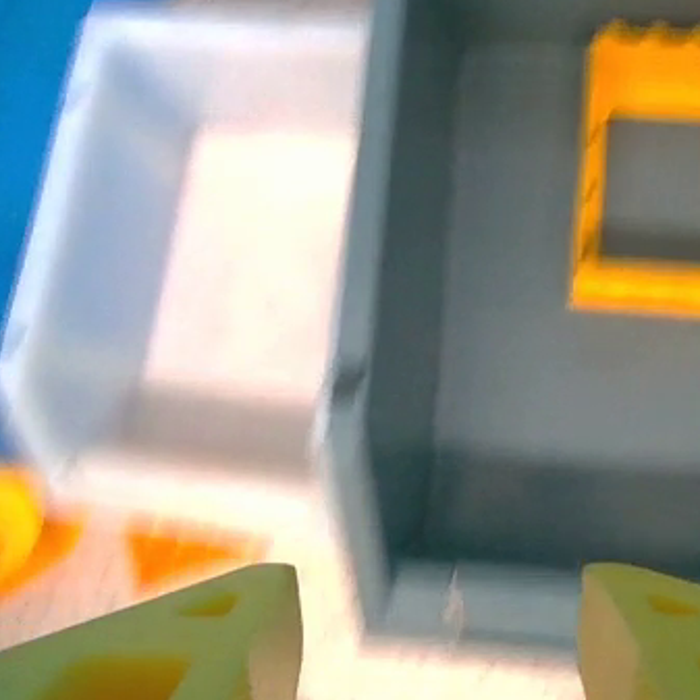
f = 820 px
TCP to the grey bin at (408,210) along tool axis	0.17 meters.
